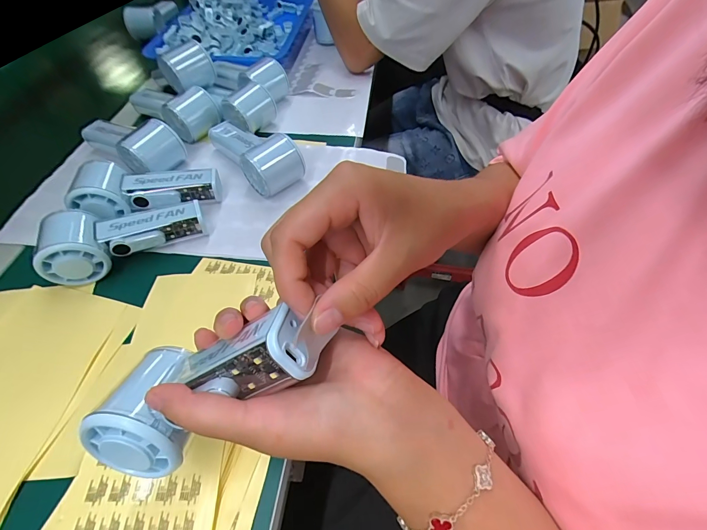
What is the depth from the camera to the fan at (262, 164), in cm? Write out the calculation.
Edge pixels: (225, 121), (288, 187)
True size parallel to the image plane ≈ 11.5 cm
Size in the image = √((288 - 225)² + (187 - 121)²) = 91 px
Focal length ≈ 330 px
Distance = focal length × true size / size in the image = 330 × 11.5 / 91 = 41.7 cm
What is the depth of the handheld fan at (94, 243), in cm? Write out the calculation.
Edge pixels: (35, 246), (205, 233)
True size parallel to the image plane ≈ 17.9 cm
Size in the image = √((205 - 35)² + (246 - 233)²) = 170 px
Distance = focal length × true size / size in the image = 330 × 17.9 / 170 = 34.7 cm
